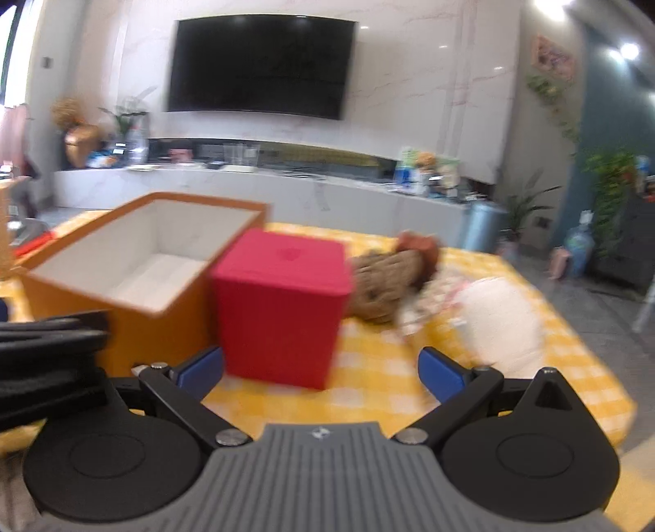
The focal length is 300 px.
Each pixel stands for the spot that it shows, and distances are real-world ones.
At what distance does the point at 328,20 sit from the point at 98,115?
1.855 meters

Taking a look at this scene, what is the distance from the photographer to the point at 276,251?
0.291m

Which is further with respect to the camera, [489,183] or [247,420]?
[489,183]

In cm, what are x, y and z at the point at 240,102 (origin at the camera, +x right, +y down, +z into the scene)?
(-51.9, -108.0, 163.9)

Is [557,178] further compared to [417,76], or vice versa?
[557,178]

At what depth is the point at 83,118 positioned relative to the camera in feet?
5.473

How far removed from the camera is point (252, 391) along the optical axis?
282mm

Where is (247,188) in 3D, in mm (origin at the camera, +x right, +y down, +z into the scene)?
(-459, -525, 1753)

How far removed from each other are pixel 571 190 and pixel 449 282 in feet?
8.373

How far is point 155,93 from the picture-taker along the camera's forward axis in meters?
1.655

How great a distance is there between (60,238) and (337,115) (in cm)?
174.1

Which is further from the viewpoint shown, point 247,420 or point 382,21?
point 382,21

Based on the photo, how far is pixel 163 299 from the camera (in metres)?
0.381

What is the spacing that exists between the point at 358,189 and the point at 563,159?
180.0cm

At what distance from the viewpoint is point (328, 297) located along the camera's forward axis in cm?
24.5

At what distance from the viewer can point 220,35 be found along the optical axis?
1.406 metres

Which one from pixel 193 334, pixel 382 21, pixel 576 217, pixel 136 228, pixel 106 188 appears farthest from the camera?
pixel 576 217

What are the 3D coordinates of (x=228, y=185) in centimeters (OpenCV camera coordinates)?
(-57.8, -54.6, 174.6)

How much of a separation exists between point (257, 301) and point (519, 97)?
2433 mm

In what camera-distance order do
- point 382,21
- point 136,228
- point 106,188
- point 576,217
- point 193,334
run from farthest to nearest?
1. point 576,217
2. point 106,188
3. point 382,21
4. point 136,228
5. point 193,334

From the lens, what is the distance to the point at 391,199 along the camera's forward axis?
176.8 cm

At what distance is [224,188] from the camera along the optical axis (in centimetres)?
175.3

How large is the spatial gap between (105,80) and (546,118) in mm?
3428
